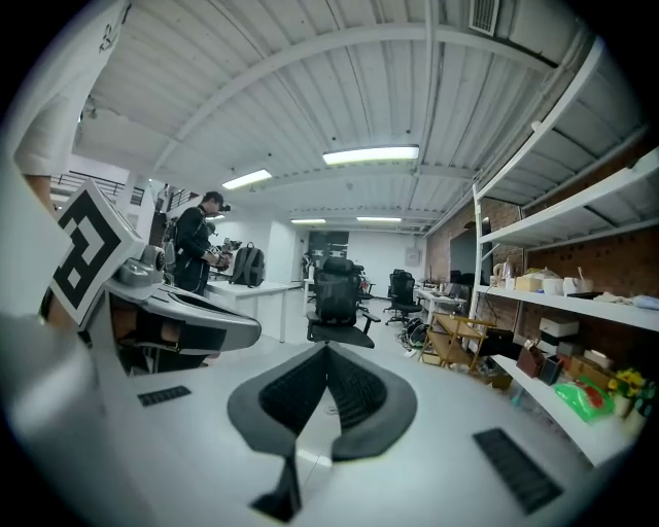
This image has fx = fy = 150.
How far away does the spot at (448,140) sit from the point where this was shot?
About 1.425 m.
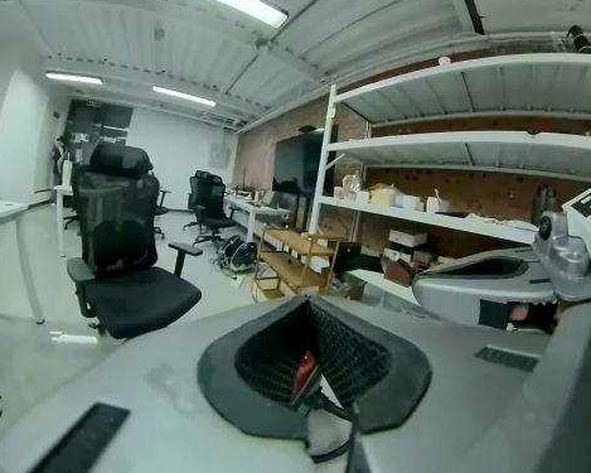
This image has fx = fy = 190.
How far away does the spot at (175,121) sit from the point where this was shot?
About 3.781 m.
